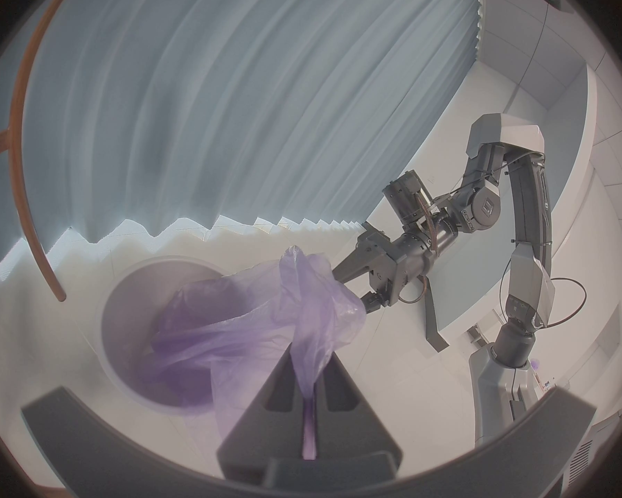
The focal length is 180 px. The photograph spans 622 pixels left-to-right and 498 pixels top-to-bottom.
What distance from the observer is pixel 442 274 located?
1600 mm

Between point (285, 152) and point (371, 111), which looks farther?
point (371, 111)

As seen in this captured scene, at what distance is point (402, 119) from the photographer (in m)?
1.02

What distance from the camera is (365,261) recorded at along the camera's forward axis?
0.588ft

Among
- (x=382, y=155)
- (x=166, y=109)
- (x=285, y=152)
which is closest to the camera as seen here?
(x=166, y=109)

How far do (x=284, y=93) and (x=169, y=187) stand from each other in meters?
0.49

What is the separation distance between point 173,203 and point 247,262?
0.34 meters

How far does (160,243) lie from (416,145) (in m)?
2.23

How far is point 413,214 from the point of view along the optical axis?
0.22 metres

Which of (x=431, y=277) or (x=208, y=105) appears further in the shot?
(x=431, y=277)

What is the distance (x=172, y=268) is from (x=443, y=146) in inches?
96.58

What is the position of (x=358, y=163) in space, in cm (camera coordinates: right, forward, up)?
(31.7, 109.5, 56.7)

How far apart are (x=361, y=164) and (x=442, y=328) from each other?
1.18 m

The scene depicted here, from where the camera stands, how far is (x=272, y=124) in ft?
1.87

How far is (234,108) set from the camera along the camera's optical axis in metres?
0.43

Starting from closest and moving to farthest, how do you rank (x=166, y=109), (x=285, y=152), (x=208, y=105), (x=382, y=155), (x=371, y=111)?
(x=166, y=109) < (x=208, y=105) < (x=285, y=152) < (x=371, y=111) < (x=382, y=155)

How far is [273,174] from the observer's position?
0.69 meters

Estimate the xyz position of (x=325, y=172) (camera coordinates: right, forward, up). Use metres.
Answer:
(0.085, 0.964, 0.435)

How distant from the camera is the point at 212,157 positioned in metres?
0.50

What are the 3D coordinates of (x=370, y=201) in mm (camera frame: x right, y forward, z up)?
(614, 1758, 483)

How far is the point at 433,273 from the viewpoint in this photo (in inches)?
71.80

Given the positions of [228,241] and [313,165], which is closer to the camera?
[228,241]

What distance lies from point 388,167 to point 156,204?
1.65 meters
